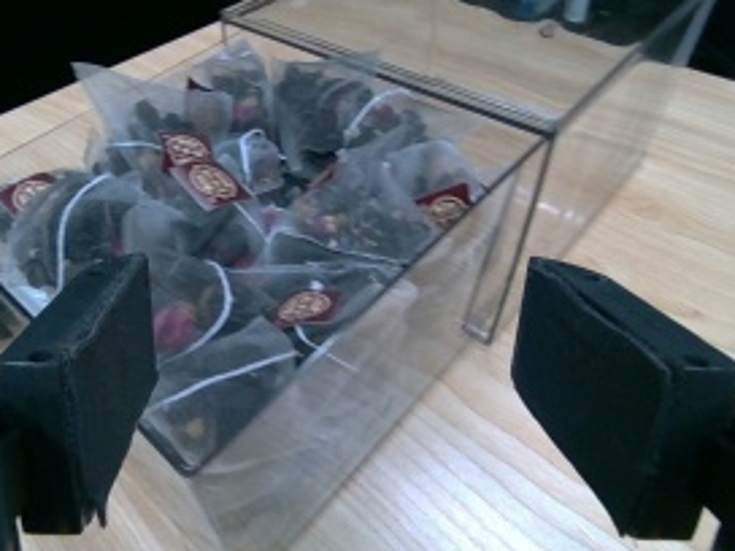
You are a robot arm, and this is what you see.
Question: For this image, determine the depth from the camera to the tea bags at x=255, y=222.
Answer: It's 7 in away.

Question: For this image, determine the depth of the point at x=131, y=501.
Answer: It's 8 in away.

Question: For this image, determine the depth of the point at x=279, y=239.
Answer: It's 7 in away.

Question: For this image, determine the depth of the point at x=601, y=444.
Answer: It's 3 in away.

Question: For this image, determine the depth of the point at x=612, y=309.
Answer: It's 3 in away.

